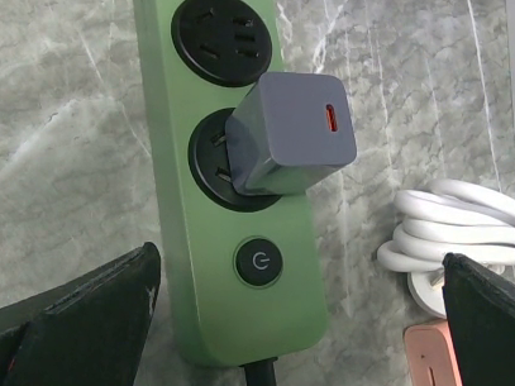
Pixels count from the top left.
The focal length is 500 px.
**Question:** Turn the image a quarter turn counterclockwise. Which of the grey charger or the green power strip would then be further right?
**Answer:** the green power strip

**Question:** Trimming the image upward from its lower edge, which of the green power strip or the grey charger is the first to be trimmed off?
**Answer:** the green power strip

